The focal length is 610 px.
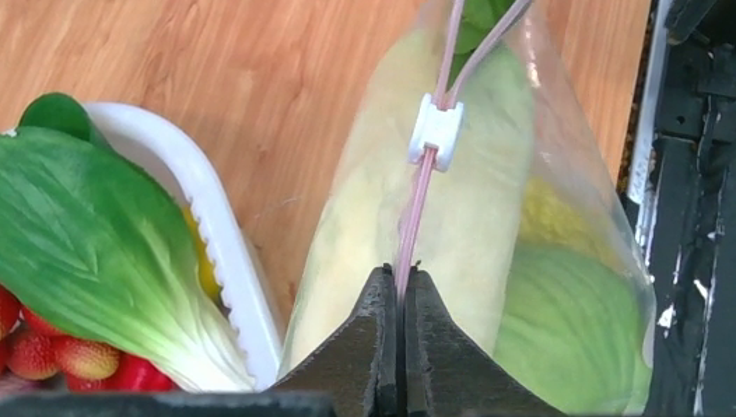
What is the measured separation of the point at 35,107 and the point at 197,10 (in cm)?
22.9

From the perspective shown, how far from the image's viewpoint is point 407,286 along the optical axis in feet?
0.42

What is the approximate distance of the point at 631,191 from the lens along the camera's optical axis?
0.41 meters

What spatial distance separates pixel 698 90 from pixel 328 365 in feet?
1.36

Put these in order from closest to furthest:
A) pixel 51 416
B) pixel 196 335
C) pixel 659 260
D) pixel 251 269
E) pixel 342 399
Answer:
pixel 51 416 < pixel 342 399 < pixel 251 269 < pixel 196 335 < pixel 659 260

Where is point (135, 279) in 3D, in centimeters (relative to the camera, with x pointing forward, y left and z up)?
(32.7, 12.2, -3.7)

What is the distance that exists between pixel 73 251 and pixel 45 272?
0.02m

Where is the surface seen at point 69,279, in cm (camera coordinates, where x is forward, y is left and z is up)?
(31.9, 15.3, -3.6)

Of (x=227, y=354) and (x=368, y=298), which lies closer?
(x=368, y=298)

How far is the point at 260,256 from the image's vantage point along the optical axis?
1.475 ft

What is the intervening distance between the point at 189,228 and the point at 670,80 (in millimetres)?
341

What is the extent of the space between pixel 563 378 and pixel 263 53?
14.84 inches

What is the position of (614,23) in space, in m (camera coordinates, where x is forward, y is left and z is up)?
(0.446, -0.187, 0.141)

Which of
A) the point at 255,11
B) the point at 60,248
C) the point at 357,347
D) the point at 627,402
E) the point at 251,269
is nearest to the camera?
the point at 357,347

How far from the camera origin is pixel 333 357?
90 mm

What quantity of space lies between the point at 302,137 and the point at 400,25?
0.12m

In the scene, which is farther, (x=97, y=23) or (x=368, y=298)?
(x=97, y=23)

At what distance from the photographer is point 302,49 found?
0.49m

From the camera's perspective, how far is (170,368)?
352 mm

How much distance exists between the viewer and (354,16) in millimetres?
488

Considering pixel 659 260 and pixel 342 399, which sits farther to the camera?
pixel 659 260

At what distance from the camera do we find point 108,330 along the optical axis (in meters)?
0.34

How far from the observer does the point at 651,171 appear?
0.41m
